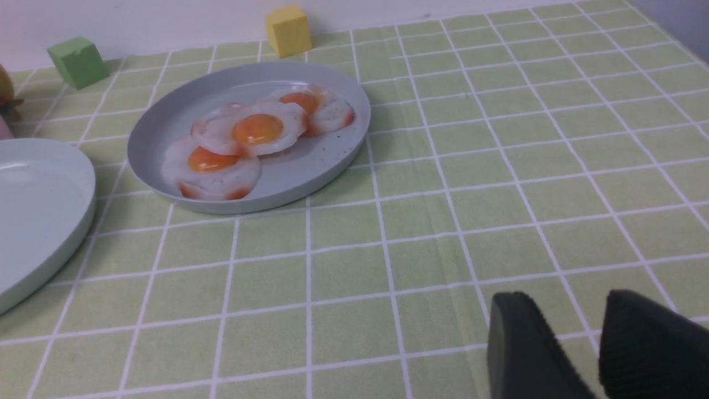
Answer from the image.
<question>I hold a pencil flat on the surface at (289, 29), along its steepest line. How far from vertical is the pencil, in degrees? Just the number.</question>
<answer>1</answer>
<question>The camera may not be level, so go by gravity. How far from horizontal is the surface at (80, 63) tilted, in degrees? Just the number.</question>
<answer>89</answer>
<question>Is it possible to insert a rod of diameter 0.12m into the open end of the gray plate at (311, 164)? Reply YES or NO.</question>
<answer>YES</answer>
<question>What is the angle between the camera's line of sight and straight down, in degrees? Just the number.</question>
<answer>48</answer>
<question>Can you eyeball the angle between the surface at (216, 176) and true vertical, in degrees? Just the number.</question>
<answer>89</answer>
